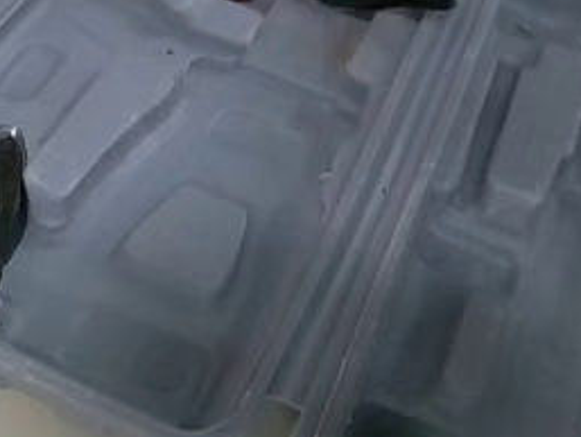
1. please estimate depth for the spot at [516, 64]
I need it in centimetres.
26.4 centimetres
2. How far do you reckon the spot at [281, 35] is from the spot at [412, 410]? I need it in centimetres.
11.6 centimetres
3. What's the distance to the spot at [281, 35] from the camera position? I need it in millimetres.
263 millimetres
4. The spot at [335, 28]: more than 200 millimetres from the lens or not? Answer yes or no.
yes
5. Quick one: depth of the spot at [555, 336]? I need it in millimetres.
222 millimetres
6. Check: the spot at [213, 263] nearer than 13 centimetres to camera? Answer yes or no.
no
